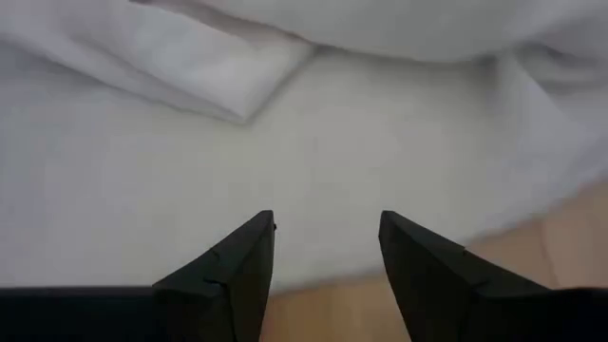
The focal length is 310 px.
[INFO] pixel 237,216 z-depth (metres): 0.172
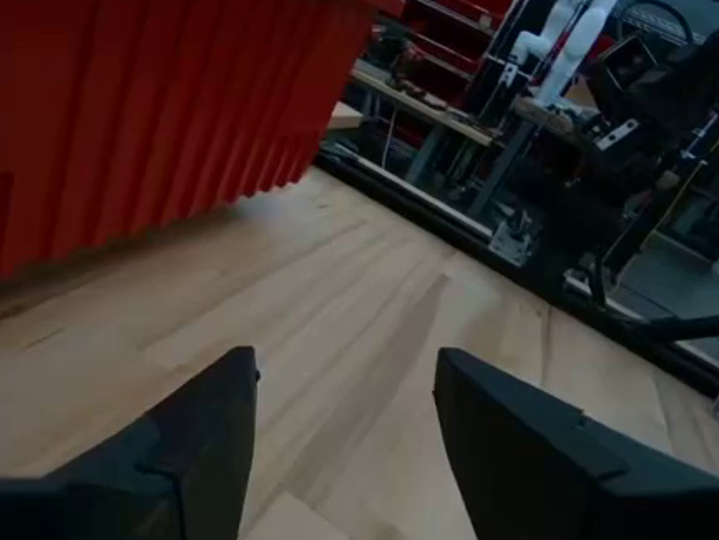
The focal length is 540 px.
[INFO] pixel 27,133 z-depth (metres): 0.240
